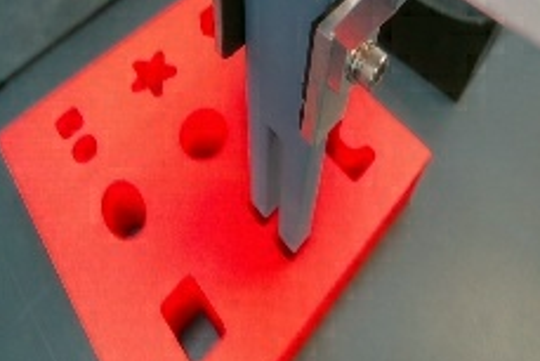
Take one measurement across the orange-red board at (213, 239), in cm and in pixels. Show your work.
Real size ≈ 24.0 cm
Edge pixels: (35, 106), (317, 317)
Apparent size = √((317 − 35)² + (317 − 106)²) = 352 px
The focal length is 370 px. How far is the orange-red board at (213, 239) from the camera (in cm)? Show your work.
Depth = focal length × real size / apparent size = 370 × 24.0 / 352 = 25.2 cm
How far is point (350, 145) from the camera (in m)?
0.267
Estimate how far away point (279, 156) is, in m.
0.206
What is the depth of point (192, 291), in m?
0.239
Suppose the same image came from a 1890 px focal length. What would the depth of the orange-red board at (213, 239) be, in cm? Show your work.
Depth = focal length × real size / apparent size = 1890 × 24.0 / 352 = 128.9 cm
